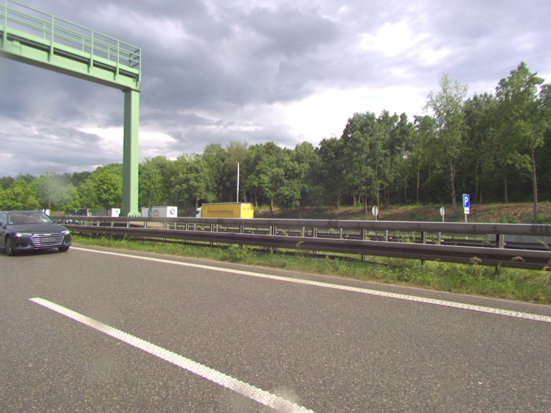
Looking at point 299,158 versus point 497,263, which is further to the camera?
point 299,158

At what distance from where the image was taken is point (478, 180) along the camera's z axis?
2143 inches

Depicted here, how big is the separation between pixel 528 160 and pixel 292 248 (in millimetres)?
45388

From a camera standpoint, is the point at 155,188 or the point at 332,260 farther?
the point at 155,188

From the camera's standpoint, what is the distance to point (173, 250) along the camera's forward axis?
39.3 feet

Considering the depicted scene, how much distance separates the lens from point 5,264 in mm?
10210

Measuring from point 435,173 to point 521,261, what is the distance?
6278 cm

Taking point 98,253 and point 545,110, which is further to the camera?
point 545,110

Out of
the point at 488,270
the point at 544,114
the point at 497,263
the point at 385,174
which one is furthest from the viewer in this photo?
the point at 385,174

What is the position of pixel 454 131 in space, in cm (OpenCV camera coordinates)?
(2158, -880, 4615)

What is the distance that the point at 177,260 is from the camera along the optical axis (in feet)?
36.8

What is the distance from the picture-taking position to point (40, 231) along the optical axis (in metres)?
12.6

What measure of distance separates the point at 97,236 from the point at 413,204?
5933cm

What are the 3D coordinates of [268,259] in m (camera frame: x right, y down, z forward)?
(-0.18, 1.30, 9.52)

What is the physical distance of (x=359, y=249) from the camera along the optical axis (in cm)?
826

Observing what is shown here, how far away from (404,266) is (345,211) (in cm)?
5995

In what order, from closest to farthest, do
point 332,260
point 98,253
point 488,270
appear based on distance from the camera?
point 488,270
point 332,260
point 98,253

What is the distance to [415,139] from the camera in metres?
58.4

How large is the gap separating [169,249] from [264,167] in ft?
203

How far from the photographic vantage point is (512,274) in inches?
268

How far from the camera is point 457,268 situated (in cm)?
700

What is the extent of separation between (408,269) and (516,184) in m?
49.4

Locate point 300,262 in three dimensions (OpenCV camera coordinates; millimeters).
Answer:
(587, 1273, 8930)
